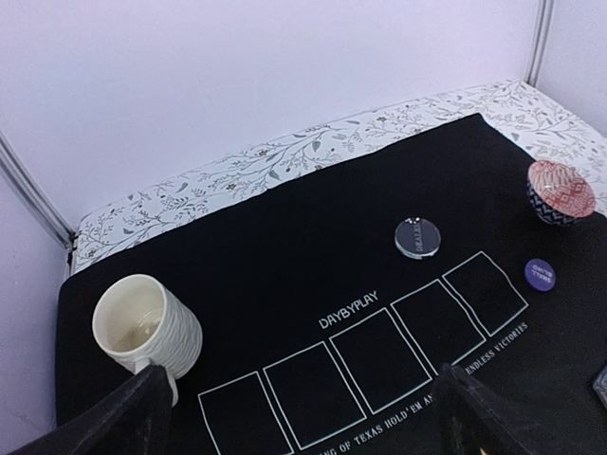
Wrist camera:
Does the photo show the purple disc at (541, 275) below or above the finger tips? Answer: above
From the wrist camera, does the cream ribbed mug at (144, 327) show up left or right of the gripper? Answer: left
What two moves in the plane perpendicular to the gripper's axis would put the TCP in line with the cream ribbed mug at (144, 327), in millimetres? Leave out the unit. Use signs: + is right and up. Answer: [-184, -168]
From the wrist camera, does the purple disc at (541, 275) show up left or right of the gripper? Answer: right
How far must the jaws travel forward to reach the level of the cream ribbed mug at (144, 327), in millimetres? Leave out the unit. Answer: 188
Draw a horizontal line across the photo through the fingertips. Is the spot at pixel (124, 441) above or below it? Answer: below
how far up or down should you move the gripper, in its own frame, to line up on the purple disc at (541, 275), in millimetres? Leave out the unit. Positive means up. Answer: -114
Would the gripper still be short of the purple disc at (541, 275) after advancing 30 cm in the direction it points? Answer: no
